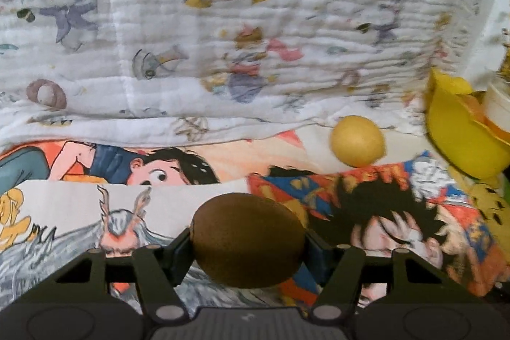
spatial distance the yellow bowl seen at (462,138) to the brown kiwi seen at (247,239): 0.359m
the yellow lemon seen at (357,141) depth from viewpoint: 0.261m
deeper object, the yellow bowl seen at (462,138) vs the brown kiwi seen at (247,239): The yellow bowl
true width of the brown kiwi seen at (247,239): 0.057m
